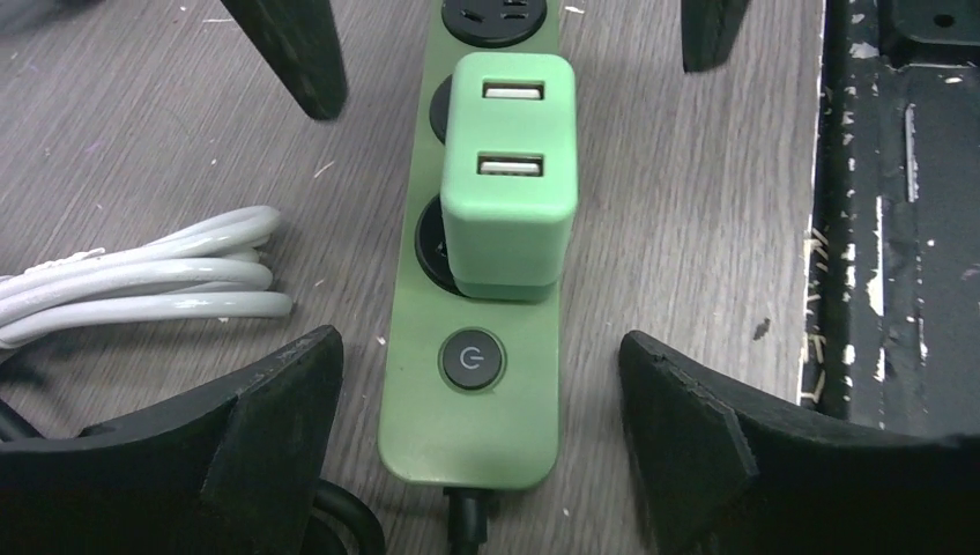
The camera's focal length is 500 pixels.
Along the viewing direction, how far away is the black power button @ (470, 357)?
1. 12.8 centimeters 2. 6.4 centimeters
1
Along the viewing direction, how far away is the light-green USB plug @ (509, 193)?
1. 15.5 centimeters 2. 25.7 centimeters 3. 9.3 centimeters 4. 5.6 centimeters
3
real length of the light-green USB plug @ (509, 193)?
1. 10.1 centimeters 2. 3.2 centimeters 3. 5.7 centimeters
3
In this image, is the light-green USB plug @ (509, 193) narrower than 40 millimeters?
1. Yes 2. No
1
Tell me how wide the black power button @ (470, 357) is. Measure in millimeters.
16 millimeters
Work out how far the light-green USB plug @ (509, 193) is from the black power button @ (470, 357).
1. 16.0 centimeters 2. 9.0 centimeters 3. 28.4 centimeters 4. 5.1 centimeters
4
